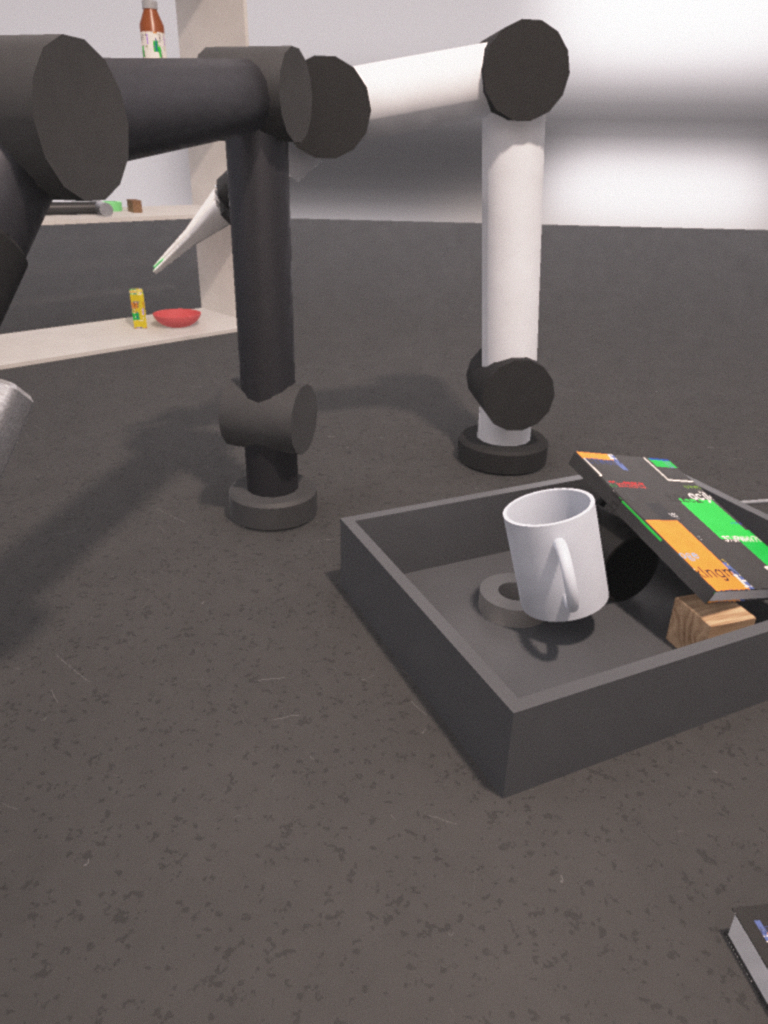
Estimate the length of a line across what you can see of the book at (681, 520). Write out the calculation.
Actual size ~ 20.0 cm
Opposite edges: (616, 455), (760, 599)
Apparent size = sqrt((760 - 616)**2 + (599 - 455)**2) = 204 px
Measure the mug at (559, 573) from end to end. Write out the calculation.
Actual size ~ 11.9 cm
Opposite edges: (546, 490), (567, 620)
Apparent size = sqrt((567 - 546)**2 + (620 - 490)**2) = 132 px
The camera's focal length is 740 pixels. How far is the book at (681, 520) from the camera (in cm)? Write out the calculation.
Depth = focal length * actual size / apparent size = 740 * 20.0 / 204 = 72.5 cm
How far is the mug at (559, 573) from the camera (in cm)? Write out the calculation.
Depth = focal length * actual size / apparent size = 740 * 11.9 / 132 = 66.7 cm
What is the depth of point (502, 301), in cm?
92.8
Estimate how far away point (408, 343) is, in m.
1.694
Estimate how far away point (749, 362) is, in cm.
160.0
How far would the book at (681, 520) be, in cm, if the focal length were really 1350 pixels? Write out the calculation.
Depth = focal length * actual size / apparent size = 1350 * 20.0 / 204 = 132.4 cm
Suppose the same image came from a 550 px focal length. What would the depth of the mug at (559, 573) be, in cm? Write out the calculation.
Depth = focal length * actual size / apparent size = 550 * 11.9 / 132 = 49.6 cm
